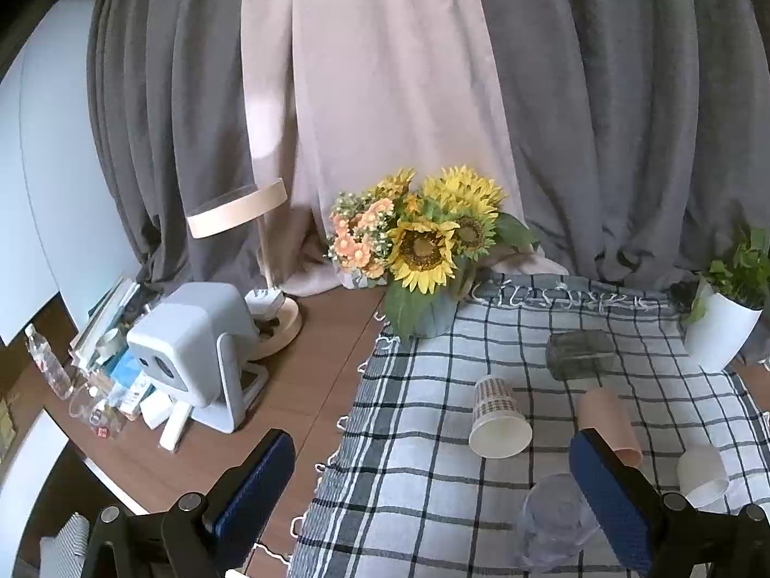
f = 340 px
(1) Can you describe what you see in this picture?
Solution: A table with a checked cloth holds several cups, a vase of flowers and a potted plant, with a lamp and a cluttered group of items to the left and curtains behind.
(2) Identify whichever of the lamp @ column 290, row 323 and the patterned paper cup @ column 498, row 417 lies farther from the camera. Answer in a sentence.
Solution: From the camera's viewpoint, the farther of the lamp @ column 290, row 323 and the patterned paper cup @ column 498, row 417 is the lamp.
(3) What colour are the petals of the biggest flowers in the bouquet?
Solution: They are yellow.
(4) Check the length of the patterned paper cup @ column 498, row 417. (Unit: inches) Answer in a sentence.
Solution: The longest side of the patterned paper cup @ column 498, row 417 is approximately 3.6 inches.
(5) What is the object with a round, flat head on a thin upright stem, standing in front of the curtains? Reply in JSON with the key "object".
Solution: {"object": "lamp"}
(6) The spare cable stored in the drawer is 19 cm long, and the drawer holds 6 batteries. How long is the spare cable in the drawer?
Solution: 19 cm
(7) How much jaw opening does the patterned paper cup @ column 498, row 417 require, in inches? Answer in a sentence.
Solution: Side to side, the width of the patterned paper cup @ column 498, row 417 is about 2.5 inches.
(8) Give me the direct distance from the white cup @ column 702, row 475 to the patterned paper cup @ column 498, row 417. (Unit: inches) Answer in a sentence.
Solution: A straight line from the white cup @ column 702, row 475 to the patterned paper cup @ column 498, row 417 would be 10.6 inches long.
